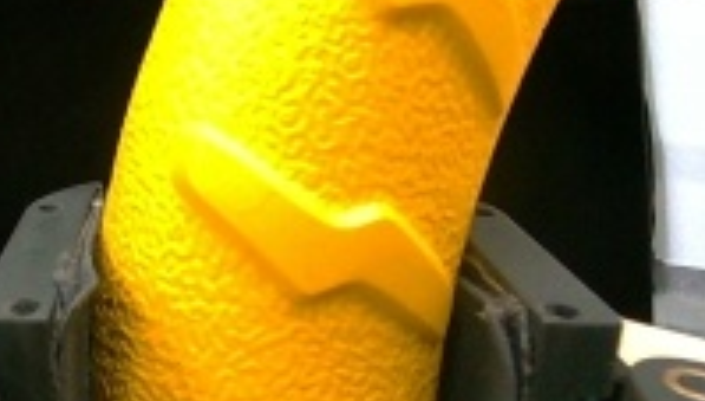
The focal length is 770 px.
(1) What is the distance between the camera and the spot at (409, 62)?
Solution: approximately 8 cm
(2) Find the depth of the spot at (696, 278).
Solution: approximately 177 cm
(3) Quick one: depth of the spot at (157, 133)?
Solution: approximately 8 cm
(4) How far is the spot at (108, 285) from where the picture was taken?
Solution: approximately 8 cm
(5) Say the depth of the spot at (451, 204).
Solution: approximately 8 cm
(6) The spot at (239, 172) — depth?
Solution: approximately 7 cm
